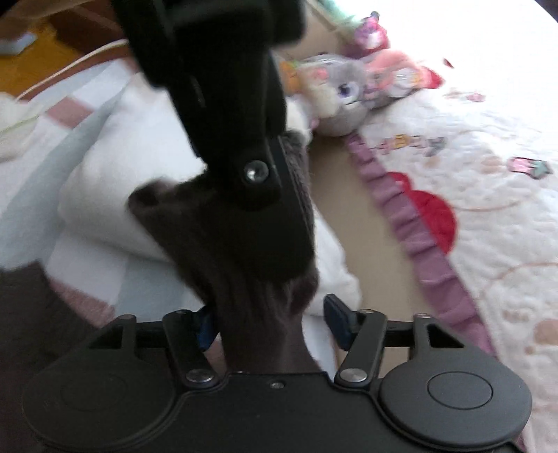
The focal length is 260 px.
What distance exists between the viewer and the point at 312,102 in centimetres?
52.7

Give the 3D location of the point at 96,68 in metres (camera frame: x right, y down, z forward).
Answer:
(-0.310, -0.298, 0.293)

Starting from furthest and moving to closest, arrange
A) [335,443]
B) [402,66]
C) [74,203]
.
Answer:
[402,66] > [74,203] > [335,443]

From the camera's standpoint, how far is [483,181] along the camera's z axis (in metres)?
0.313

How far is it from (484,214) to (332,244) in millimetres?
247

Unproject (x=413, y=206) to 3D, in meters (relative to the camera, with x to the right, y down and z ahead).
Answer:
(0.238, -0.058, 0.402)

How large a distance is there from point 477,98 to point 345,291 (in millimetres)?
543

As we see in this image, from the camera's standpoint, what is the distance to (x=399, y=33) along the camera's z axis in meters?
0.566

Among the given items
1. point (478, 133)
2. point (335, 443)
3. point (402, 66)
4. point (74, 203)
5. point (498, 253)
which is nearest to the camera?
point (335, 443)

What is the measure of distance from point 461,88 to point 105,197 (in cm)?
73.1

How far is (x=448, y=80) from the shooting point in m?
0.472

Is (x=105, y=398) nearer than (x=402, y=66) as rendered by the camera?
Yes

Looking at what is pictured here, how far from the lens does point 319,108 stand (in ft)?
1.750

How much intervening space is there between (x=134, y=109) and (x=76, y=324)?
0.755ft

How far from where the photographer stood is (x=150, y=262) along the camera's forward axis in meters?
0.219

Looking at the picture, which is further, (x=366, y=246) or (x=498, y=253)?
(x=366, y=246)

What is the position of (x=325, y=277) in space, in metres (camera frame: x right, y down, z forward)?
(0.064, 0.048, 0.325)

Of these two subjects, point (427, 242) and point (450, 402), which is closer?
point (450, 402)

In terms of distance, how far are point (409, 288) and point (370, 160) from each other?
303mm

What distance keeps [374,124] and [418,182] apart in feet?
0.757

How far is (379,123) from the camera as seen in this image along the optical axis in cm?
55.2

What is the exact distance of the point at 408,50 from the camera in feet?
1.855

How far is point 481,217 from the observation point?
0.297m
